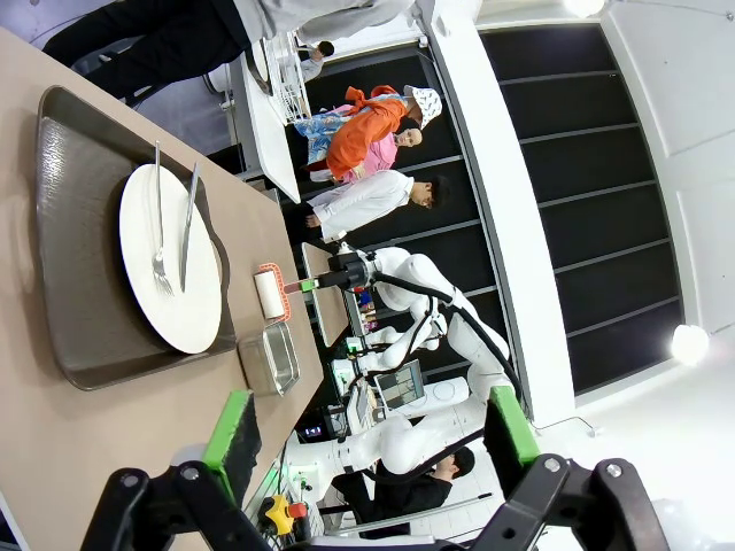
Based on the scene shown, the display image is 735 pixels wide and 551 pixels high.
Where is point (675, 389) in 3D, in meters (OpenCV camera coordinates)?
(3.730, 1.298, 3.934)

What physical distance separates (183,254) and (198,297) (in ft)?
0.216

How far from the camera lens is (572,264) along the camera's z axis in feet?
14.818

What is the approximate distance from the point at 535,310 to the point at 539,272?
17.26 inches

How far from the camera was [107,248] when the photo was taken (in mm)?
393

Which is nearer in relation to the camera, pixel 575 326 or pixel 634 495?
pixel 634 495

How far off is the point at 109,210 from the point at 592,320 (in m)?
5.148

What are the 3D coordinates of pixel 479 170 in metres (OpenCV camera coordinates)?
(1.288, -1.266, 4.516)

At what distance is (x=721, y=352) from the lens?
392.9 cm

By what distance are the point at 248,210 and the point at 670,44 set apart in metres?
5.134

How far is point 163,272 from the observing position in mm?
481

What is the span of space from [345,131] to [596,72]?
14.346ft

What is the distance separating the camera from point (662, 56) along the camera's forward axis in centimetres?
352.2

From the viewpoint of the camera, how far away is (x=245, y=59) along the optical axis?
1295 mm

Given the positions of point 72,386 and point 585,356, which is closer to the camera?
point 72,386

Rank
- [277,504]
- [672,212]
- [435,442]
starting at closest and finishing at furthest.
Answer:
[277,504], [435,442], [672,212]

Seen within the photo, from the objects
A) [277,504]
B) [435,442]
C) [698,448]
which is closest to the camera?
[277,504]

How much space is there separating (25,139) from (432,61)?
523.3 centimetres

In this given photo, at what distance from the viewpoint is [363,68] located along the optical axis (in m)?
4.719

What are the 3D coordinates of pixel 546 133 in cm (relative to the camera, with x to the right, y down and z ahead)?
(215.2, -177.2, 446.8)

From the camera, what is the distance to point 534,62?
4.452 m

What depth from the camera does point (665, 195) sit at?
14.108 feet

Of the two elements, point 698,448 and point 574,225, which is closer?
point 698,448
